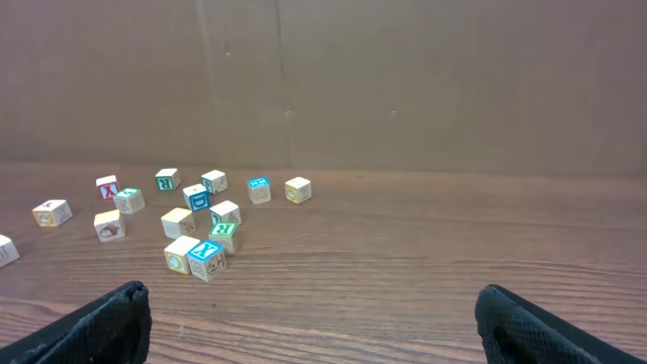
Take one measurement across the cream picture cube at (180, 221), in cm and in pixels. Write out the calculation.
True size ≈ 4.0 cm
Endpoints: (162, 226), (193, 219)
Size in the image = √((193 - 162)² + (226 - 219)²) = 32 px
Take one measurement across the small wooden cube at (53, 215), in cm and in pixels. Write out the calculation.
True size ≈ 4.0 cm
Endpoints: (46, 201), (58, 225)
Size in the image = √((58 - 46)² + (225 - 201)²) = 27 px
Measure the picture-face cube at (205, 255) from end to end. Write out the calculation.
True size ≈ 4.4 cm
Endpoints: (203, 242), (211, 280)
Size in the image = √((211 - 203)² + (280 - 242)²) = 39 px
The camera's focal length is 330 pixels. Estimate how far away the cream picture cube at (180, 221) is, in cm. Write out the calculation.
Depth = focal length × true size / size in the image = 330 × 4.0 / 32 = 41.2 cm
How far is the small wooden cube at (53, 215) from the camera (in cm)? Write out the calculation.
Depth = focal length × true size / size in the image = 330 × 4.0 / 27 = 48.9 cm
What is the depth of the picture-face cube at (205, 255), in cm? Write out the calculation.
Depth = focal length × true size / size in the image = 330 × 4.4 / 39 = 37.2 cm
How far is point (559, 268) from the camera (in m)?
0.37
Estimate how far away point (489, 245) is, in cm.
41.0
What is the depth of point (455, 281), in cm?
35.6
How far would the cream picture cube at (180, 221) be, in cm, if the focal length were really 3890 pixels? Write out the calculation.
Depth = focal length × true size / size in the image = 3890 × 4.0 / 32 = 486.2 cm
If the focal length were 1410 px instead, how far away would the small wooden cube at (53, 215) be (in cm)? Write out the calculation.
Depth = focal length × true size / size in the image = 1410 × 4.0 / 27 = 208.9 cm
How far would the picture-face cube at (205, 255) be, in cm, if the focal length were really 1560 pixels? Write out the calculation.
Depth = focal length × true size / size in the image = 1560 × 4.4 / 39 = 176.0 cm
